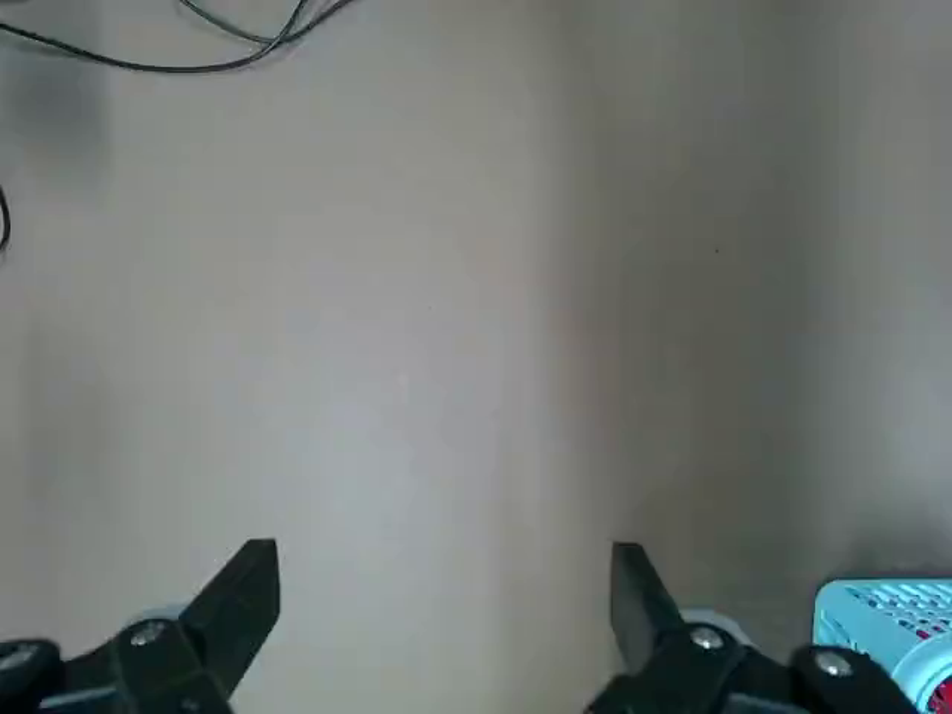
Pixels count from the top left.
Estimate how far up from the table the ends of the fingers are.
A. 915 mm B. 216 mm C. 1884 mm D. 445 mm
D. 445 mm
